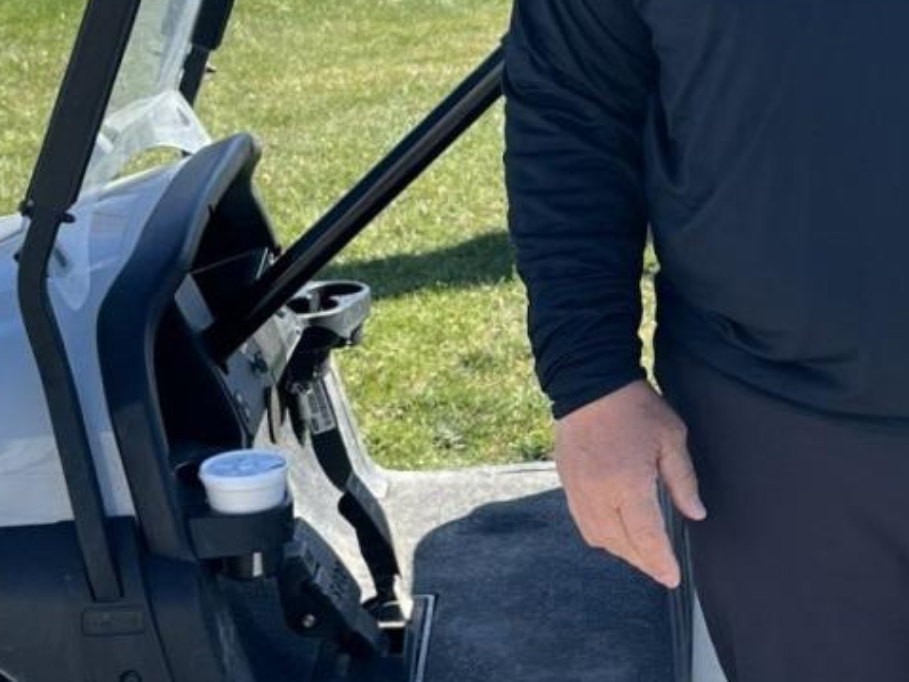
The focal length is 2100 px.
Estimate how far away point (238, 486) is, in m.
2.404
